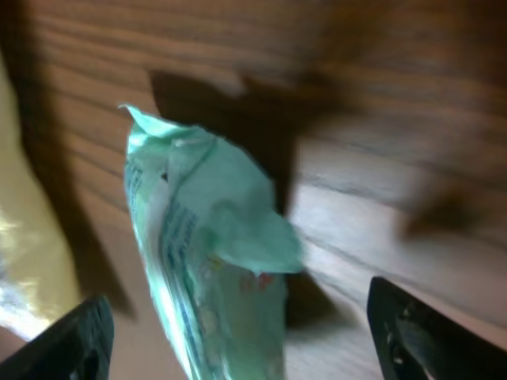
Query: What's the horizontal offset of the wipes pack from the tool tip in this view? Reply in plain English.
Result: Lining my fingers up with the wipes pack takes a sideways move of 0.1 inches left.
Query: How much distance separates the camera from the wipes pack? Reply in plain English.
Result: The picture puts the wipes pack at a depth of 3.7 inches.
